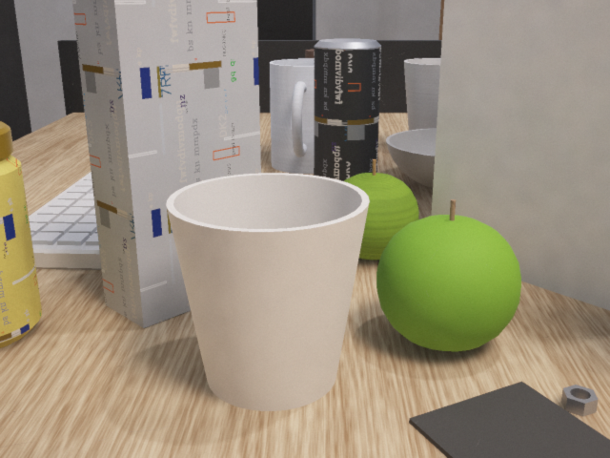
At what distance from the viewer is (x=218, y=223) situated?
12.89 inches

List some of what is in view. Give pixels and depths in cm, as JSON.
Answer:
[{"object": "nut", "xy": [579, 400], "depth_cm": 29.0}]

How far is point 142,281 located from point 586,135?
25.3cm

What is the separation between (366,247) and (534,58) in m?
0.150

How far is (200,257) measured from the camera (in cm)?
26.9

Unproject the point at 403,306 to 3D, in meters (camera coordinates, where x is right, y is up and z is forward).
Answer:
(0.046, -0.037, 0.321)

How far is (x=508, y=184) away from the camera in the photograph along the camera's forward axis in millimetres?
418

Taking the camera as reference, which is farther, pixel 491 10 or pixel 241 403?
pixel 491 10

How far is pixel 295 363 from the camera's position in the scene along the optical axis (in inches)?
11.25

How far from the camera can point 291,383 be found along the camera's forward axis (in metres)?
0.290

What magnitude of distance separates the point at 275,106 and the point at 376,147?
0.509 ft

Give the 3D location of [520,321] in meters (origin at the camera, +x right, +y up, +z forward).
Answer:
(0.118, -0.050, 0.375)

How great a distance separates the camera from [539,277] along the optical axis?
0.416m

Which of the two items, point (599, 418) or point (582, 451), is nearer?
point (582, 451)

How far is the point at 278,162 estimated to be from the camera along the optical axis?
687 millimetres

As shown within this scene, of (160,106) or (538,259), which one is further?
(538,259)

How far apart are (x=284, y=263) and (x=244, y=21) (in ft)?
0.539

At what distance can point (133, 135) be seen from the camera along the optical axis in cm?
33.5
